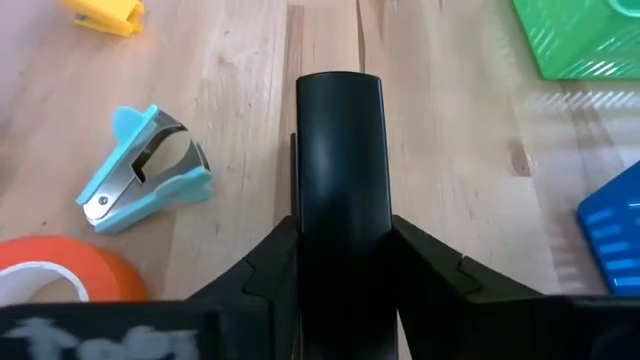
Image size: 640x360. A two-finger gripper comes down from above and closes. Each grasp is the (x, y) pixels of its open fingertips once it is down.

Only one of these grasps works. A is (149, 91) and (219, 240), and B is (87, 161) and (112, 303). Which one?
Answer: A

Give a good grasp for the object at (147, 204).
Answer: [[146, 103], [190, 238]]

